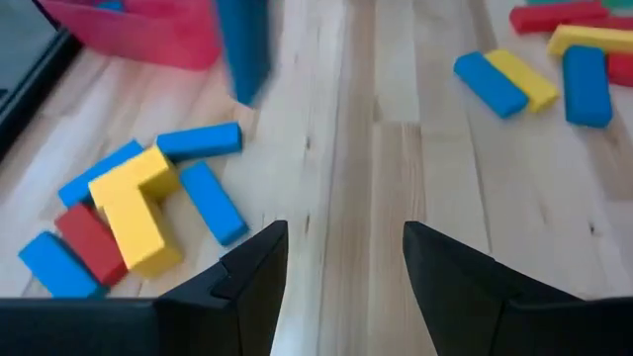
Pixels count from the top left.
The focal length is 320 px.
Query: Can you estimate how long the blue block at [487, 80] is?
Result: about 7.8 cm
